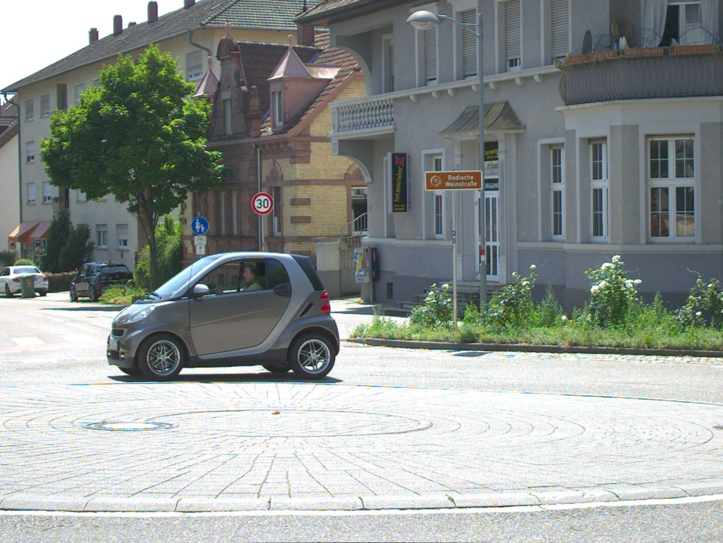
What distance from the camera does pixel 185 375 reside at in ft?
59.8

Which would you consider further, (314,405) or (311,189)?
(311,189)

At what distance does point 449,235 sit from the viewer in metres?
40.7

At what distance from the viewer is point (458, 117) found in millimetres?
39454

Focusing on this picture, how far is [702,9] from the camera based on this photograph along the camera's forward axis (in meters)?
33.2

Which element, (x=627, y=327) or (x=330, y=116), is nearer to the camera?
(x=627, y=327)

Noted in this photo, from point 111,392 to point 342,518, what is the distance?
8.62 metres

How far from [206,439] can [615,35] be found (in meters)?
23.3

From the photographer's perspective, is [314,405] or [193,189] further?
[193,189]

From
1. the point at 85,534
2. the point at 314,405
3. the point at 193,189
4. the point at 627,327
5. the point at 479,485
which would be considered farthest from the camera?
the point at 193,189

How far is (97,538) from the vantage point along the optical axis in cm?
761

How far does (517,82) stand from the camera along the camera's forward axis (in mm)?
36865

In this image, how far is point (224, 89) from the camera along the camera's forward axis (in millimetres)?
59861

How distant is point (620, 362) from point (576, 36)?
14.2 meters

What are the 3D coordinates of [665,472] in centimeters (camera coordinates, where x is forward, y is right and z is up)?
(1004, 197, -129)

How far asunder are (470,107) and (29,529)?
31863 mm

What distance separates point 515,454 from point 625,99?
21761mm

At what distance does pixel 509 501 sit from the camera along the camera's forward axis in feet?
27.5

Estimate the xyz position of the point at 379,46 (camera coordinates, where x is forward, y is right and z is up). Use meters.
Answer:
(45.46, 0.52, 6.54)

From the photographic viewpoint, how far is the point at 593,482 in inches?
366

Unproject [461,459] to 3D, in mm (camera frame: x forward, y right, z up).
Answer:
(10661, 688, -1279)

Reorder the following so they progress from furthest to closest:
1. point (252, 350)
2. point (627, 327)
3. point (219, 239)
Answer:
point (219, 239) > point (627, 327) > point (252, 350)

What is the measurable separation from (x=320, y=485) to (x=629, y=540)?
2170 mm
